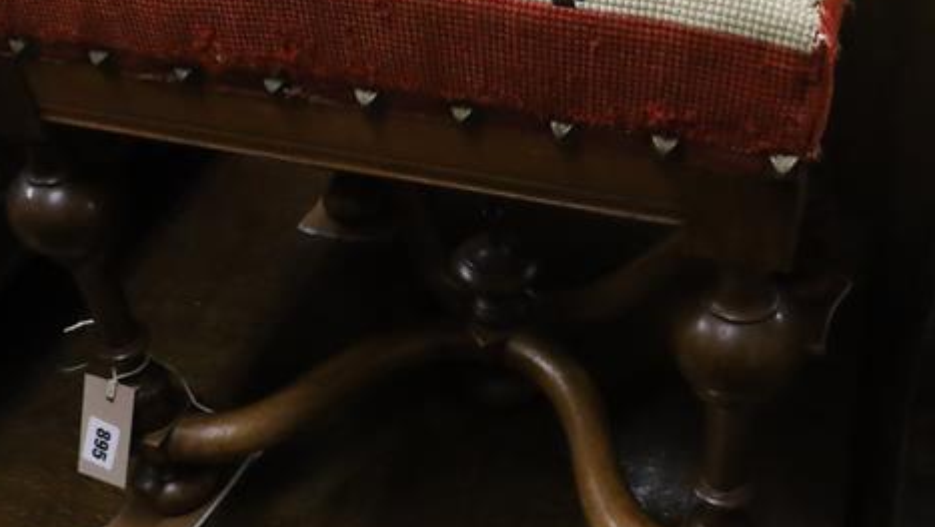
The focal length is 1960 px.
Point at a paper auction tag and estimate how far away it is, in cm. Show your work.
Location: (105, 429)
Edge pixels: (105, 377), (107, 483)
Span in the image = sqrt((107 - 105)^2 + (483 - 377)^2) = 106 px
True span ≈ 5.6 cm
Depth = focal length * true span / span in the image = 1960 * 5.6 / 106 = 103.5 cm
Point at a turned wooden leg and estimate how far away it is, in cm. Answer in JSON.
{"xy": [717, 517], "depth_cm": 92.7}
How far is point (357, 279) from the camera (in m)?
1.278
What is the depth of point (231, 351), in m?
1.216
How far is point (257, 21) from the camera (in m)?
0.830
